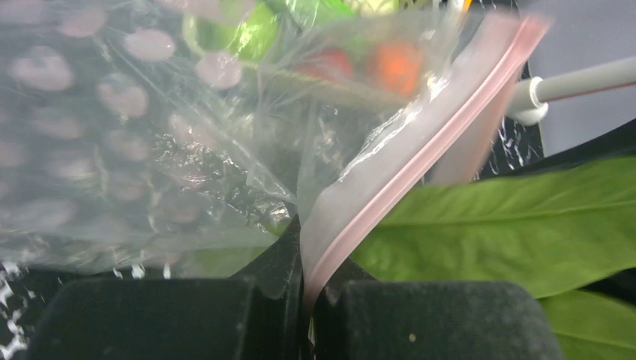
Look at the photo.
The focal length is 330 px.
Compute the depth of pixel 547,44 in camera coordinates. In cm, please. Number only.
65.1
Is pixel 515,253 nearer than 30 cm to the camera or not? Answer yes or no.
yes
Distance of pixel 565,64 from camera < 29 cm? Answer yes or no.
no
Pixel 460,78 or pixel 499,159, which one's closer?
pixel 460,78
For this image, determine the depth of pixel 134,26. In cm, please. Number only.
31.9
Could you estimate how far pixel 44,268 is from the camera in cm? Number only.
29.0
